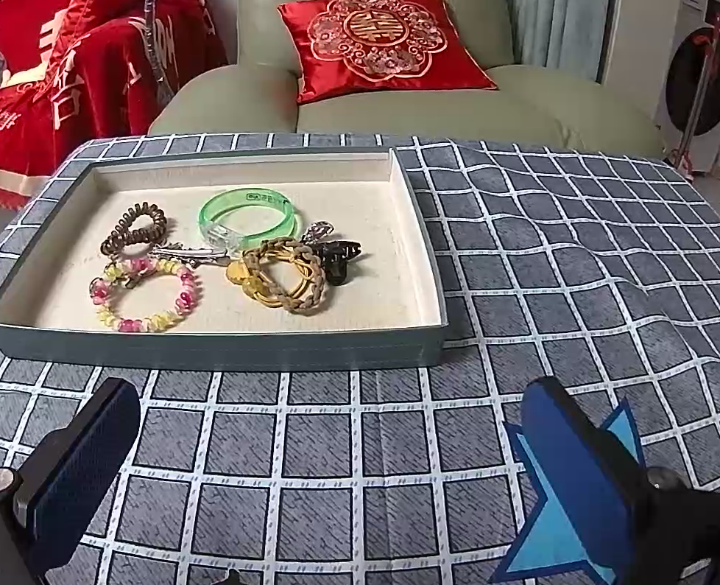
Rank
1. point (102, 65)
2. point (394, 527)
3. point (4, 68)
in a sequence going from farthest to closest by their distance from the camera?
point (4, 68)
point (102, 65)
point (394, 527)

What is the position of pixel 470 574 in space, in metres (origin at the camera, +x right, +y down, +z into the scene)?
(0.051, 0.128, 0.172)

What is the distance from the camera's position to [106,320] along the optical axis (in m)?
0.26

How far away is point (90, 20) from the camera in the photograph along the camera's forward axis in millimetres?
770

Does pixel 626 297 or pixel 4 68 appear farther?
pixel 4 68

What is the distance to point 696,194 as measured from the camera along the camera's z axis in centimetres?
42.8

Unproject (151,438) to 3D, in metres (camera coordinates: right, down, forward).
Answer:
(-0.108, 0.080, 0.213)

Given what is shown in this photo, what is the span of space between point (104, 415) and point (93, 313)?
228mm

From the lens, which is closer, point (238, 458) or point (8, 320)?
point (238, 458)

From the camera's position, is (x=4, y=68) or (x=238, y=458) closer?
(x=238, y=458)

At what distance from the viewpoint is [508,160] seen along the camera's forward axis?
0.45 meters

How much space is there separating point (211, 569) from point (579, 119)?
0.87 m

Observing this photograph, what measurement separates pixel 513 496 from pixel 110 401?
190 mm

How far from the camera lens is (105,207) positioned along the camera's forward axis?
0.36 m

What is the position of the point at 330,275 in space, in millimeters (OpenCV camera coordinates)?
(-19, -11, 297)

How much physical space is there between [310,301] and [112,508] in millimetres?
167

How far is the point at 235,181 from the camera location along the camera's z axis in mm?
385

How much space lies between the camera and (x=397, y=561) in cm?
17.7

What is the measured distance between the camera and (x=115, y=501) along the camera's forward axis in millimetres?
185

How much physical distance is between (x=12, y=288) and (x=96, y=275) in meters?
0.07

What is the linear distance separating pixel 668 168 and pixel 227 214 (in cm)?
53.1

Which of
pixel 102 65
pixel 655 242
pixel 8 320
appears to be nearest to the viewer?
pixel 8 320

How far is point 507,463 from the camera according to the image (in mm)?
213
